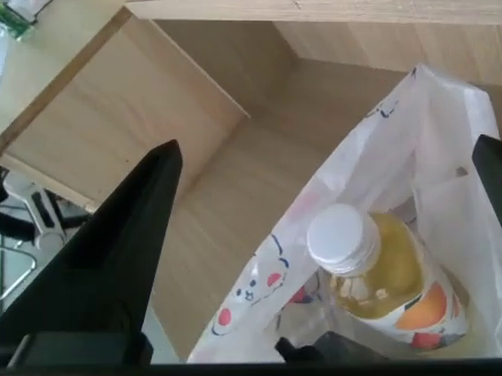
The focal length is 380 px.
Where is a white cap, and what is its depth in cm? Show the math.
Location: (345, 240)
Edges: (307, 239), (379, 239)
Size in the image = 379 - 307 = 72 px
True size ~ 4.1 cm
Distance = focal length * true size / size in the image = 380 * 4.1 / 72 = 21.6 cm
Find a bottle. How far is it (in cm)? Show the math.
Location: (390, 284)
Edges: (346, 310), (424, 248)
Size in the image = sqrt((424 - 346)**2 + (310 - 248)**2) = 100 px
True size ~ 6.2 cm
Distance = focal length * true size / size in the image = 380 * 6.2 / 100 = 23.6 cm
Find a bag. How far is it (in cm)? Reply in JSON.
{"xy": [397, 170], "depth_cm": 28.8}
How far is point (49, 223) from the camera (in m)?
1.541
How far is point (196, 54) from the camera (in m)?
0.567
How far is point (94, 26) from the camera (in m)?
0.555
